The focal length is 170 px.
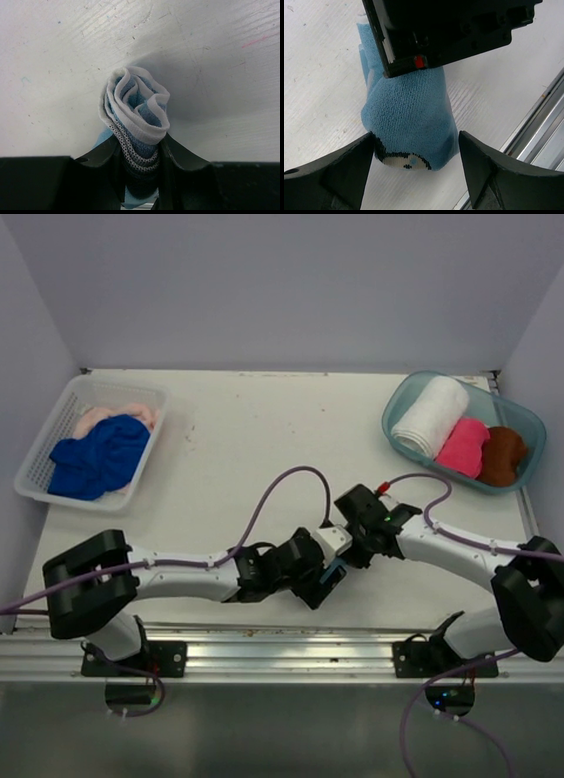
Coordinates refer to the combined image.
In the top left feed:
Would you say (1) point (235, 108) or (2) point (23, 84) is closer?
(1) point (235, 108)

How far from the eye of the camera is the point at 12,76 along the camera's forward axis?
20.3 cm

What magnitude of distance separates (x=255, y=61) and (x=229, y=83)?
0.84 inches

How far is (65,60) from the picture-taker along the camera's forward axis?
0.533 feet

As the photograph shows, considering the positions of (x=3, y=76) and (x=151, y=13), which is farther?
(x=3, y=76)

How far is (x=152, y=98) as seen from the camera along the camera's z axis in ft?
0.386

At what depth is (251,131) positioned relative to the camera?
0.144 metres

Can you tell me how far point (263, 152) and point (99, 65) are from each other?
0.167 metres

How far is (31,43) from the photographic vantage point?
0.537ft

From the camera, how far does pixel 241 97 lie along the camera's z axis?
0.425ft

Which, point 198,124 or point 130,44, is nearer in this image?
point 130,44

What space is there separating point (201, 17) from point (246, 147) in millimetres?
120

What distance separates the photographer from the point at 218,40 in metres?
0.112

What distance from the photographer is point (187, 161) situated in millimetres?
72

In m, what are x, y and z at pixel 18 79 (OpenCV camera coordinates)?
(-0.149, -0.034, 0.202)

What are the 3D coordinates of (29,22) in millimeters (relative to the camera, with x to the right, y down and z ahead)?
(-101, -76, 151)
